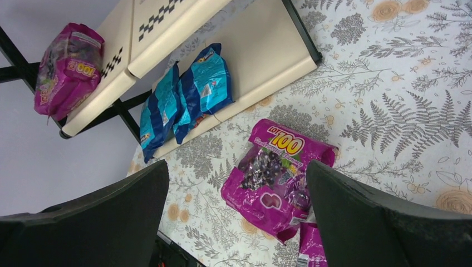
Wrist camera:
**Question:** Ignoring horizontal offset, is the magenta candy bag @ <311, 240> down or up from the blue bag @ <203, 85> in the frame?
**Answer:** down

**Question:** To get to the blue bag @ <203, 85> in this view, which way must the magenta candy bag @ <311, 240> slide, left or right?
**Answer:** left

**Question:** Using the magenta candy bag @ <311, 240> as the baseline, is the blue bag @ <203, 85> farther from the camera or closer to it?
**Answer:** farther

